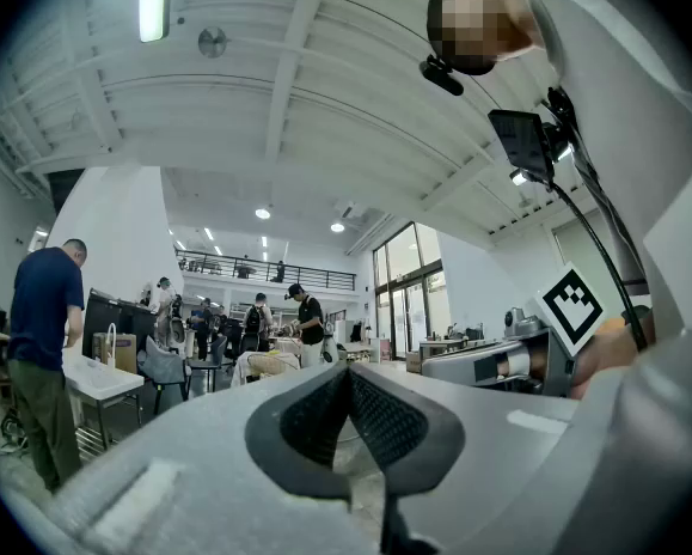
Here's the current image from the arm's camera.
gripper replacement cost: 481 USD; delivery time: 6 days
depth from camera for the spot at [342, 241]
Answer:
approx. 8.11 metres
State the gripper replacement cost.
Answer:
481 USD
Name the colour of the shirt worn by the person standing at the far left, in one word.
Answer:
Blue
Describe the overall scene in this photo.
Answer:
This is a wide, fisheye view of a bright indoor space with a high white ceiling and an upper level along the back. Several people are standing around tables and equipment, and a dark gripper is in the foreground. A person close to the camera on the right has a pixelated face, near a square black-and-white marker.
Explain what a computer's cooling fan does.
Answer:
It moves air through the computer to carry heat away from its parts.
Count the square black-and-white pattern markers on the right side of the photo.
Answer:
There is one square black-and-white marker.
